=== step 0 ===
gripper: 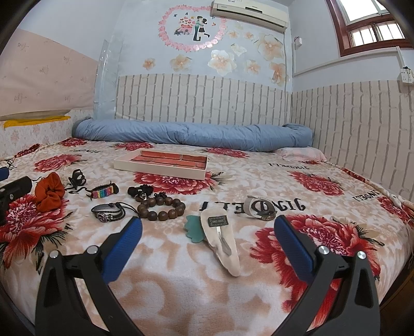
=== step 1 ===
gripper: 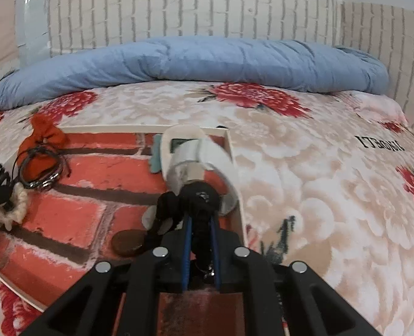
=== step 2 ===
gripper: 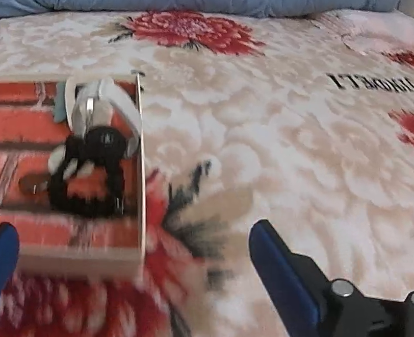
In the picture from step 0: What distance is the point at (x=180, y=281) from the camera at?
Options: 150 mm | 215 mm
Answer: 150 mm
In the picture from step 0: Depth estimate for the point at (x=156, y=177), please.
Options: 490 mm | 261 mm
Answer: 490 mm
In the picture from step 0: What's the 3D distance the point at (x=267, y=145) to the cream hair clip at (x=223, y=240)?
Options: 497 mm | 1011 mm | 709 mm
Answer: 1011 mm
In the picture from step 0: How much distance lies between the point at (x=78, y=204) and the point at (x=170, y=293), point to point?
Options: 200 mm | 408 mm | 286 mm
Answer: 286 mm
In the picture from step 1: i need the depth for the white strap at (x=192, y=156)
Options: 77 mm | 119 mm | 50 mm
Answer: 119 mm
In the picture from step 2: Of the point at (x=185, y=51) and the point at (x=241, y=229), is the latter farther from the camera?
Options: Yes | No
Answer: No
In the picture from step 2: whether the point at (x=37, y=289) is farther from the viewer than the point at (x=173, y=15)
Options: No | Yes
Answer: No
